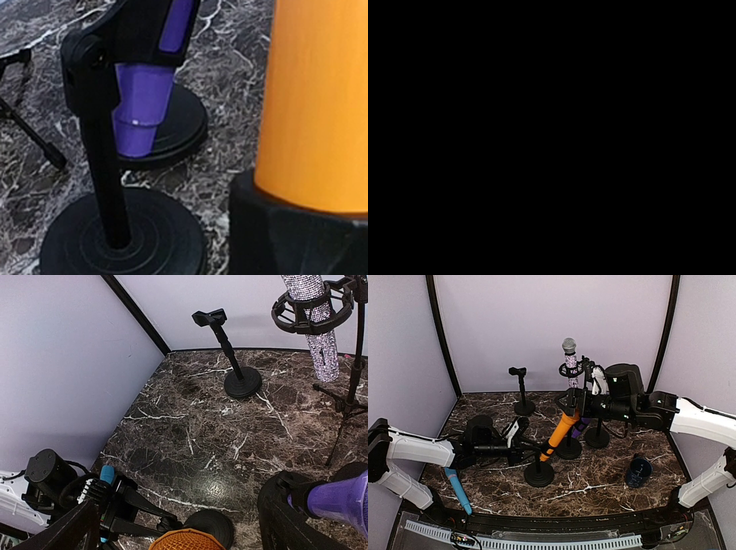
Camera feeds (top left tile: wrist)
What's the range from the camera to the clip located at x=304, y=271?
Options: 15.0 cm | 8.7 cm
8.7 cm
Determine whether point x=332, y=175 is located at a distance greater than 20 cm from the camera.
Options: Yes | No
No
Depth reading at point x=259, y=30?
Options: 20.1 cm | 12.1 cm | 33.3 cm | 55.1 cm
55.1 cm
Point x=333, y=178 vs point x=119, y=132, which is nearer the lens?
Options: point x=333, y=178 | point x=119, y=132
point x=333, y=178
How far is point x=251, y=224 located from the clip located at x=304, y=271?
1.5 cm.
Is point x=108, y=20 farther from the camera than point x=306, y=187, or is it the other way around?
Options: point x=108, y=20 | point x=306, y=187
point x=108, y=20
